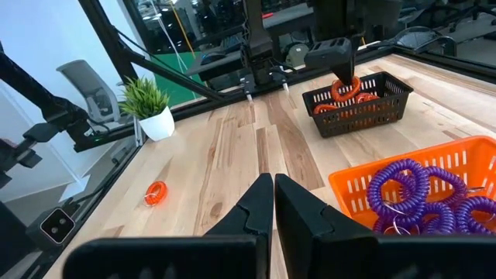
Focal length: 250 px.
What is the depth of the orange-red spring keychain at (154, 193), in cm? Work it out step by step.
Real size ≈ 4.4 cm
Edges: (145, 203), (164, 184)
Apparent size = √((164 − 145)² + (203 − 184)²) = 27 px
Depth = focal length × real size ÷ apparent size = 250 × 4.4 ÷ 27 = 40.7 cm
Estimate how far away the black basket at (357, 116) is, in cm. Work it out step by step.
Real size ≈ 15.1 cm
Edges: (311, 116), (412, 90)
Apparent size = √((412 − 311)² + (116 − 90)²) = 104 px
Depth = focal length × real size ÷ apparent size = 250 × 15.1 ÷ 104 = 36.3 cm
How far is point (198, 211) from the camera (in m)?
0.368
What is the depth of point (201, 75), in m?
1.070
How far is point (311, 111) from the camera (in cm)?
45.5
